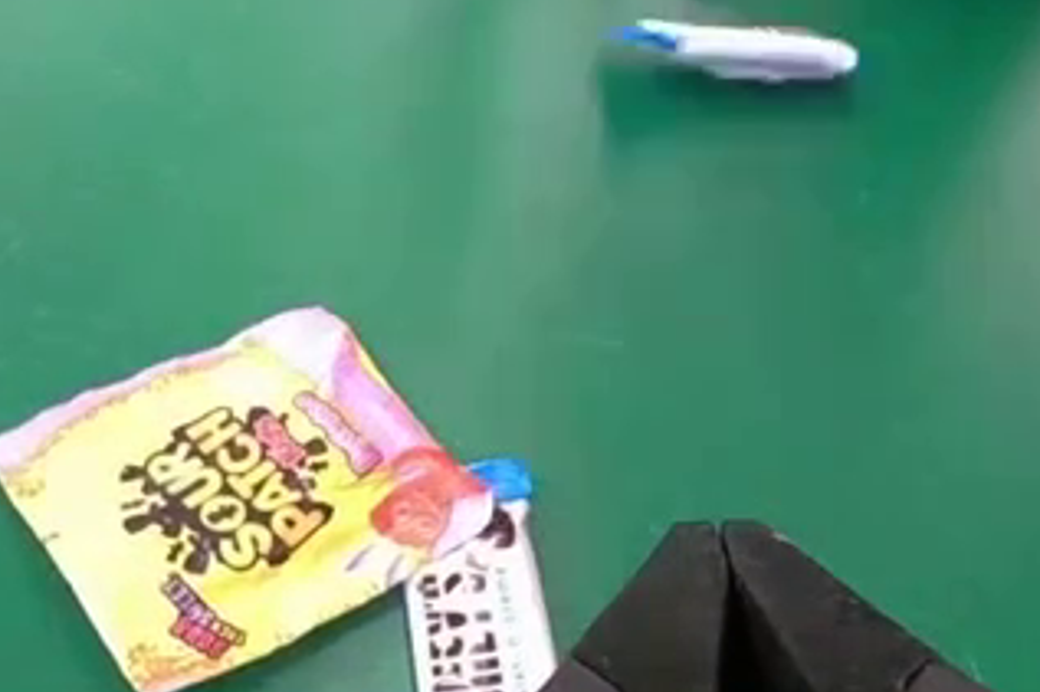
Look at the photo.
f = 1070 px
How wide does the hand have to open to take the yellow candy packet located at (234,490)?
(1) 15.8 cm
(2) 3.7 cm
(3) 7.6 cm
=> 3
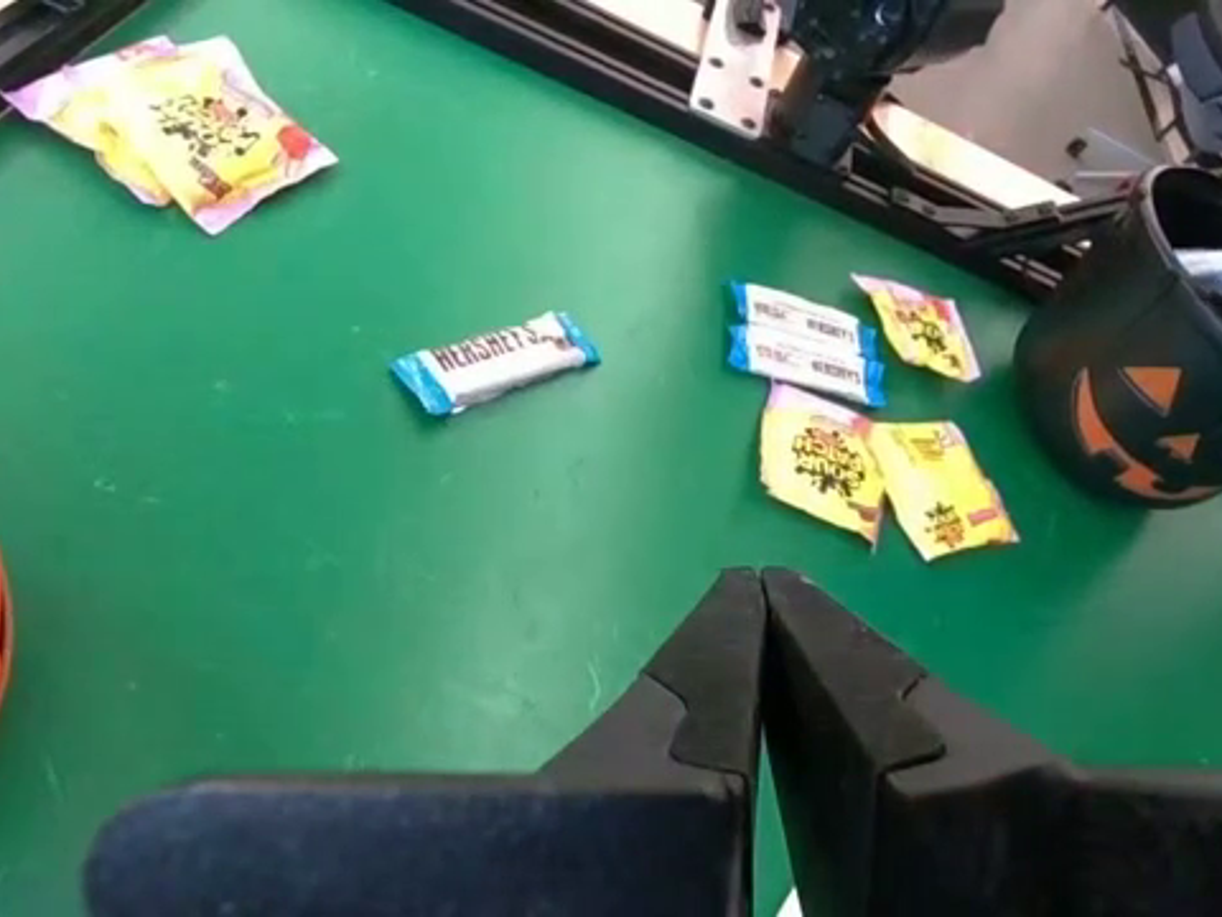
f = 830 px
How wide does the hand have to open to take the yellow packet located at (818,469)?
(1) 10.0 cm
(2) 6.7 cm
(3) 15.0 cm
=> 2
